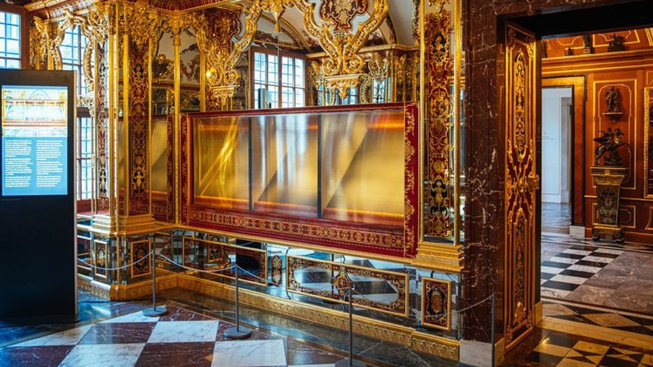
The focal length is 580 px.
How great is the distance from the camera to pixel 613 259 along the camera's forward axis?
8.67 meters

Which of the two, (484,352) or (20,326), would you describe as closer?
(484,352)

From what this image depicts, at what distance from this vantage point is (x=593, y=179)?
1034 centimetres

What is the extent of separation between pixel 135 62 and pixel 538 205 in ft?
14.9

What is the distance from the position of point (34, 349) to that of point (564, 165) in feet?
50.5

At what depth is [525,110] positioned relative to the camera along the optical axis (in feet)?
16.1

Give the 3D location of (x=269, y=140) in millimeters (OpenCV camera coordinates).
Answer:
(-599, -454, 6082)

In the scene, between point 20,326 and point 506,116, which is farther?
point 20,326

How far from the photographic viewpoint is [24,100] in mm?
5605

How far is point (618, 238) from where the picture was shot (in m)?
10.0

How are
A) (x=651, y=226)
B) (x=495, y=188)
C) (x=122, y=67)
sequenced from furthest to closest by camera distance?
(x=651, y=226)
(x=122, y=67)
(x=495, y=188)

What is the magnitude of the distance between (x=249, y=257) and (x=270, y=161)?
1.23m

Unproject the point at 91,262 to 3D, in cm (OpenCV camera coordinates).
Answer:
(-276, 92, 681)

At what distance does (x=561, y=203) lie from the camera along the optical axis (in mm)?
16750

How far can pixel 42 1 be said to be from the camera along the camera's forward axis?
22.9 feet

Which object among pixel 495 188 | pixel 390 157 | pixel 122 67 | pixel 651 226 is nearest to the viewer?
pixel 495 188

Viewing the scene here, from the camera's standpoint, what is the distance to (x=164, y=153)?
7.09 meters

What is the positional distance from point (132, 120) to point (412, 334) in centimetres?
389

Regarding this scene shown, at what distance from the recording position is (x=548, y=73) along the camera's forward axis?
35.3 ft

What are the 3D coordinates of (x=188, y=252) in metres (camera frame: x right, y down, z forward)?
(-1.66, 0.83, 6.98)

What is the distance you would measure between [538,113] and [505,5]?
1.41 m

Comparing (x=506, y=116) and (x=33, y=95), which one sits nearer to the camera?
(x=506, y=116)

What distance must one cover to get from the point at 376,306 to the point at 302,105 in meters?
6.99
